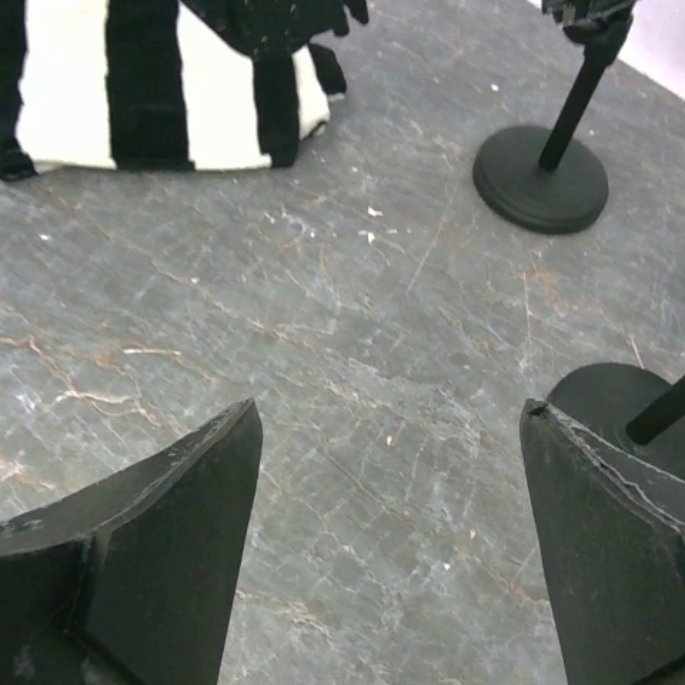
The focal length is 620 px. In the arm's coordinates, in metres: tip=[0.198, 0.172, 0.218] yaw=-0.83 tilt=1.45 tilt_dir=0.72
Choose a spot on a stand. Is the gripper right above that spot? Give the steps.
Stand: pixel (548, 193)
Where the gripper would land: (334, 586)
Gap right in the image ≈ 0.152 m
Gap up in the image ≈ 0.296 m
Image right, in the arm's axes = (cos(yaw), sin(yaw)) = (cos(-0.83), sin(-0.83)) = (0.675, -0.738)
Image up, in the arm's axes = (-sin(yaw), cos(yaw)) = (0.738, 0.675)
Move = gap right × image right + gap up × image up = 0.152 × (0.675, -0.738) + 0.296 × (0.738, 0.675) = (0.321, 0.088) m
Target = tip + move = (0.198, 0.172) + (0.321, 0.088) = (0.519, 0.260) m
Length of the move = √(0.321² + 0.088²) = 0.333 m
Lined up (within 0.02 m)? 0.333 ≥ 0.02, so no
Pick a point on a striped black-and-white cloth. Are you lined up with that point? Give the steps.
Striped black-and-white cloth: pixel (129, 86)
Where the gripper would land: (334, 586)
Gap right in the image ≈ -0.172 m
Gap up in the image ≈ 0.338 m
Image right, in the arm's axes = (cos(yaw), sin(yaw)) = (cos(-0.83), sin(-0.83)) = (0.675, -0.738)
Image up, in the arm's axes = (-sin(yaw), cos(yaw)) = (0.738, 0.675)
Move = gap right × image right + gap up × image up = -0.172 × (0.675, -0.738) + 0.338 × (0.738, 0.675) = (0.133, 0.355) m
Target = tip + move = (0.198, 0.172) + (0.133, 0.355) = (0.331, 0.527) m
Length of the move = √(0.133² + 0.355²) = 0.379 m
Lined up (within 0.02 m)? 0.379 ≥ 0.02, so no
